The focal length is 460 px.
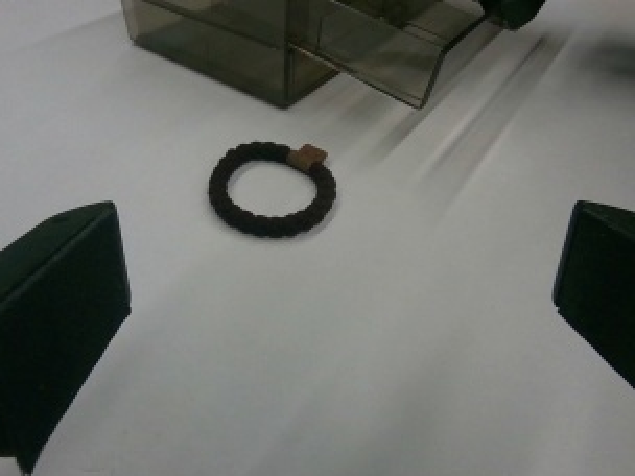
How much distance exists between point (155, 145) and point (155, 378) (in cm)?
13.2

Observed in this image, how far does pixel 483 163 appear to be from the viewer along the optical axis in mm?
242

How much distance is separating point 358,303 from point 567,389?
7.7 centimetres

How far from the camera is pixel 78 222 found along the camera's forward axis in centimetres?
8.2

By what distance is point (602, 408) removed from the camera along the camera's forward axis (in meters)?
0.153

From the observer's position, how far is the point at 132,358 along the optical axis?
153mm

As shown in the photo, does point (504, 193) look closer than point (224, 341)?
No

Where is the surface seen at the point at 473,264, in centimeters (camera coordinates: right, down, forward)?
(6.6, 1.1, 19.3)

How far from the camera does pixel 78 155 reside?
8.81 inches

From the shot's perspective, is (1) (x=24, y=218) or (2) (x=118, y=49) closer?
(1) (x=24, y=218)

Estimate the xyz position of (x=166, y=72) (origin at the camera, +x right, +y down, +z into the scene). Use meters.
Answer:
(-0.097, -0.106, 0.286)

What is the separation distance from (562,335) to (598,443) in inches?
1.57

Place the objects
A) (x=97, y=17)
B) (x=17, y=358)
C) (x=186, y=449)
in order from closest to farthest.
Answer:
1. (x=17, y=358)
2. (x=186, y=449)
3. (x=97, y=17)

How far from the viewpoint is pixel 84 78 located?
0.900ft

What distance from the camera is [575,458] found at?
141 mm

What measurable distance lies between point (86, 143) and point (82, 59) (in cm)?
9.6

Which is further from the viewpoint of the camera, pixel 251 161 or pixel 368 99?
pixel 368 99

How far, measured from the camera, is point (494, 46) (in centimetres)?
34.7

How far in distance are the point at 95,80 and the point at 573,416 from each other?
0.297m

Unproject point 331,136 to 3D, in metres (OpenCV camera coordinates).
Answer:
(0.007, -0.056, 0.250)

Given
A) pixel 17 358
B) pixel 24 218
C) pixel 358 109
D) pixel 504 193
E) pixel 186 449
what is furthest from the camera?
pixel 358 109

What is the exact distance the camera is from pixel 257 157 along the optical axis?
22.8 centimetres

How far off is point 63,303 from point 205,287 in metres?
0.103
